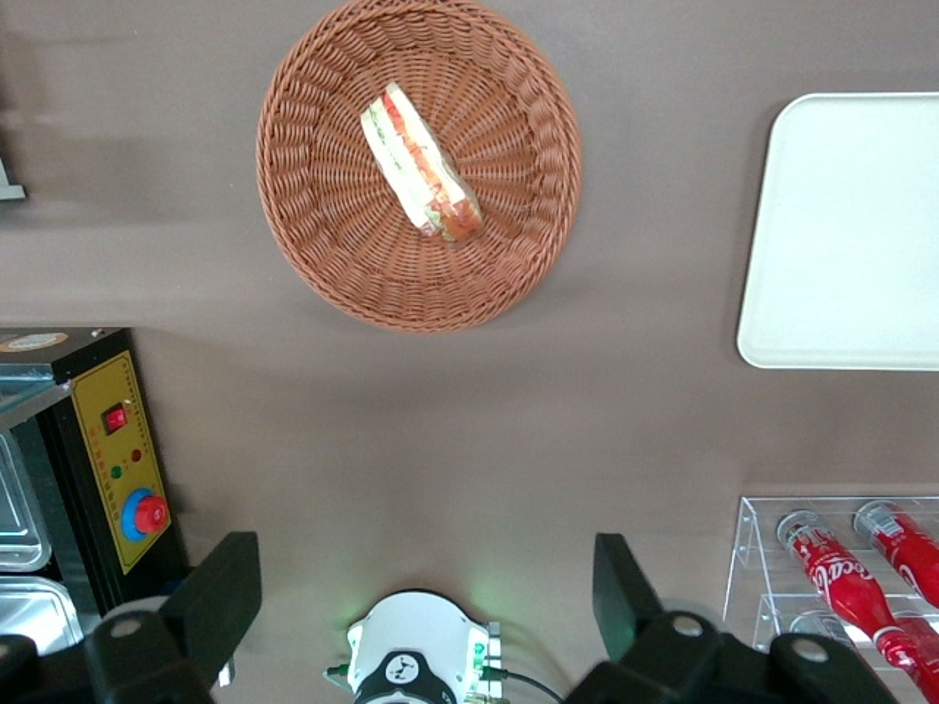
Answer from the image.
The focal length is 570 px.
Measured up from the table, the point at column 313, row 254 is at 3.9 centimetres.
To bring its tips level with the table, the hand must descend 45.1 centimetres.
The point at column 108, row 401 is 7.1 centimetres above the table.
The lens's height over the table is 58.5 centimetres.
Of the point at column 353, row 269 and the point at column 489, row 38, the point at column 489, row 38 is higher.
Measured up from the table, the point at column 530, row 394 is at 0.0 centimetres.
